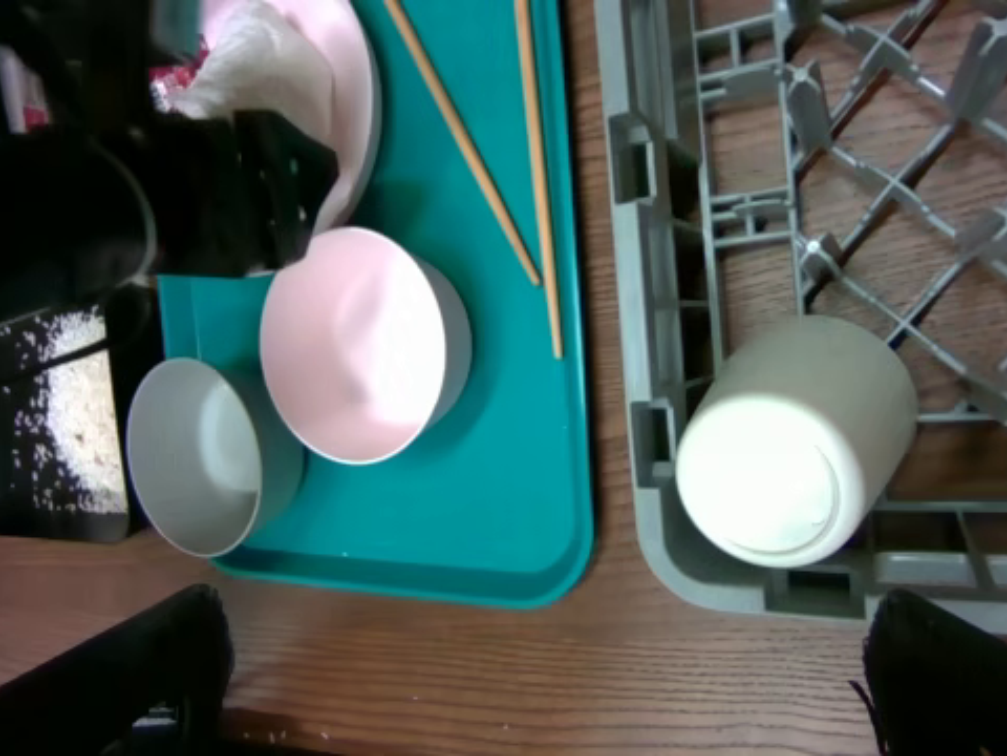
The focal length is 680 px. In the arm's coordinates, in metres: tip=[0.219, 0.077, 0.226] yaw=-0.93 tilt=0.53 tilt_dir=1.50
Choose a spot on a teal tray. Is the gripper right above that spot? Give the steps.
Teal tray: at (456, 523)
Where the gripper would land: (711, 458)
Error right in the image ≈ -0.162 m
Error up in the image ≈ -0.075 m
Image right, in the arm's axes = (cos(yaw), sin(yaw)) = (cos(-0.93), sin(-0.93)) = (0.598, -0.802)
Image up, in the arm's axes = (-sin(yaw), cos(yaw)) = (0.802, 0.598)
Move = error right × image right + error up × image up = -0.162 × (0.598, -0.802) + (-0.075) × (0.802, 0.598) = (-0.157, 0.085) m
New position = tip + move = (0.219, 0.077) + (-0.157, 0.085) = (0.062, 0.162) m
Length of the move = √((-0.157)² + 0.085²) = 0.179 m
Lined up (within 0.02 m)? 0.179 ≥ 0.02, so no
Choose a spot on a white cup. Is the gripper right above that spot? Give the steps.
White cup: at (800, 429)
Where the gripper would land: (711, 458)
Error right in the image ≈ 0.024 m
Error up in the image ≈ 0.011 m
Image right, in the arm's axes = (cos(yaw), sin(yaw)) = (cos(-0.93), sin(-0.93)) = (0.598, -0.802)
Image up, in the arm's axes = (-sin(yaw), cos(yaw)) = (0.802, 0.598)
Move = error right × image right + error up × image up = 0.024 × (0.598, -0.802) + 0.011 × (0.802, 0.598) = (0.023, -0.013) m
New position = tip + move = (0.219, 0.077) + (0.023, -0.013) = (0.242, 0.064) m
Length of the move = √(0.023² + (-0.013)²) = 0.026 m
Lined up (within 0.02 m)? 0.026 ≥ 0.02, so no
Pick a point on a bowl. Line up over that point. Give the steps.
Bowl: at (368, 334)
Where the gripper would land: (711, 458)
Error right in the image ≈ -0.214 m
Error up in the image ≈ 0.030 m
Image right, in the arm's axes = (cos(yaw), sin(yaw)) = (cos(-0.93), sin(-0.93)) = (0.598, -0.802)
Image up, in the arm's axes = (-sin(yaw), cos(yaw)) = (0.802, 0.598)
Move = error right × image right + error up × image up = -0.214 × (0.598, -0.802) + 0.030 × (0.802, 0.598) = (-0.104, 0.190) m
New position = tip + move = (0.219, 0.077) + (-0.104, 0.190) = (0.115, 0.267) m
Length of the move = √((-0.104)² + 0.190²) = 0.217 m
Already lined up (within 0.02 m)? 0.217 ≥ 0.02, so no
